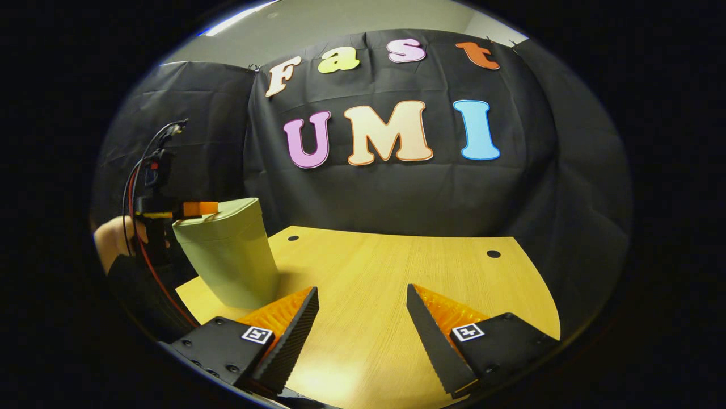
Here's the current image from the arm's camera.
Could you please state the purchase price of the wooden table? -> The price of the table cannot be determined from the photo.
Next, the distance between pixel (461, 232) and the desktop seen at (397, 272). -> It's about 16.1 inches.
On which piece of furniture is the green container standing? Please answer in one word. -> Table
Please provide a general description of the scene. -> A wide-angle view shows two gripper jaws extending over a light wooden table, with a green container standing on its left side. Behind the table, a black cloth backdrop displays large colourful letters. At the far left, a hand is visible beside another device with an orange tip.
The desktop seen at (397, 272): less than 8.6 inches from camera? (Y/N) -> N
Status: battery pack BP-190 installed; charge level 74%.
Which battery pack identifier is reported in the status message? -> The reported battery pack identifier is BP-190.
